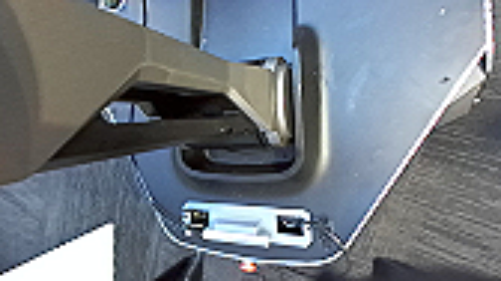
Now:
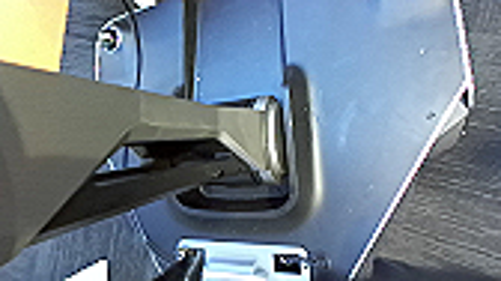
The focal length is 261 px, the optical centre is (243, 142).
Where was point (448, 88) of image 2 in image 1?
[466, 51]
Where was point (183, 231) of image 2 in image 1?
[189, 194]
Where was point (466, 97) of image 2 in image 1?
[484, 61]
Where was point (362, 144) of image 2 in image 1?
[371, 110]
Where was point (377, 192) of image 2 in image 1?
[383, 159]
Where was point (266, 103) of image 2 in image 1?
[275, 64]
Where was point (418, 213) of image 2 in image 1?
[421, 185]
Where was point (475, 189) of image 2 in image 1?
[482, 162]
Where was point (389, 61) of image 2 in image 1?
[406, 22]
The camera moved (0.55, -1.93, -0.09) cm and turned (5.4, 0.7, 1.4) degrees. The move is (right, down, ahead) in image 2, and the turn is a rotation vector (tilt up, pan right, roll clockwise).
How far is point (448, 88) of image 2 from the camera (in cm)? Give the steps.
Match in image 1: (466, 51)
Lens distortion: small
Corrected for the turn = (466, 51) rotated by (-5.4, -0.7, -1.4) degrees = (452, 73)
Shift in y = 73 − 88 = -15 px
Pixels from centre = 73 − 142 = -69 px
Depth = (focal length × move down − pixels from centre × move ahead) / shift = (261 × (-1.93) − (-69) × (-0.09)) / (-15) = (-503.73 − 6.21) / (-15) = -509.94 / (-15) = 34.0 cm
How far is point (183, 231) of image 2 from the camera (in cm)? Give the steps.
Match in image 1: (189, 194)
Lens distortion: small
Corrected for the turn = (189, 194) rotated by (-5.4, -0.7, -1.4) degrees = (186, 222)
Shift in y = 222 − 231 = -9 px, too small to triangulate
Depth by eye ≈ 47.0 cm
